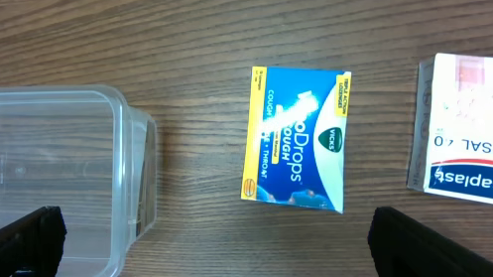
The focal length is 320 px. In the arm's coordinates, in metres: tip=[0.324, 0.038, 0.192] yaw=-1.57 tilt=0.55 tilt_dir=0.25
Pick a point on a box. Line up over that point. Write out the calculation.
Box: pixel (471, 154)
Going straight down, the gripper lands at: (245, 170)
Error right in the image ≈ 0.164 m
Error up in the image ≈ 0.015 m
Image right, in the arm's axes = (cos(yaw), sin(yaw)) = (cos(-1.57), sin(-1.57)) = (0.001, -1.000)
Image up, in the arm's axes = (-sin(yaw), cos(yaw)) = (1.000, 0.001)
Move = error right · image right + error up · image up = 0.164 · (0.001, -1.000) + 0.015 · (1.000, 0.001) = (0.015, -0.164) m
Goal = tip + move = (0.324, 0.038) + (0.015, -0.164) = (0.339, -0.126) m
Distance to move = √(0.015² + (-0.164)²) = 0.165 m
Lined up before the move (within 0.02 m)? 0.165 ≥ 0.02, so no
